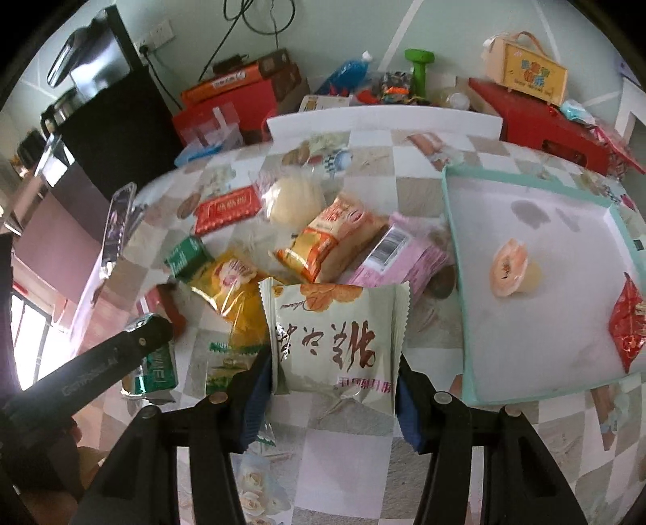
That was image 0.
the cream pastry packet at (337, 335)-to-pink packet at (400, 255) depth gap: 6 cm
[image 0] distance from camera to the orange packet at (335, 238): 19 cm
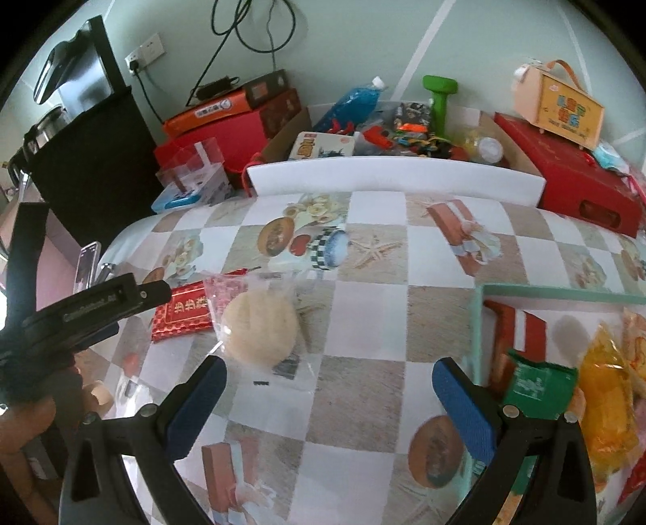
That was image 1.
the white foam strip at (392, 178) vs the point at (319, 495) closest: the point at (319, 495)
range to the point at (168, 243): 29 cm
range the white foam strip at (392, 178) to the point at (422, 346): 20 cm
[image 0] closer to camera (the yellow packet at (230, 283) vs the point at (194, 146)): the yellow packet at (230, 283)
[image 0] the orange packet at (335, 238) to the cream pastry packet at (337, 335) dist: 10 cm
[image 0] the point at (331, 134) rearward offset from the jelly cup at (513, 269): 18 cm
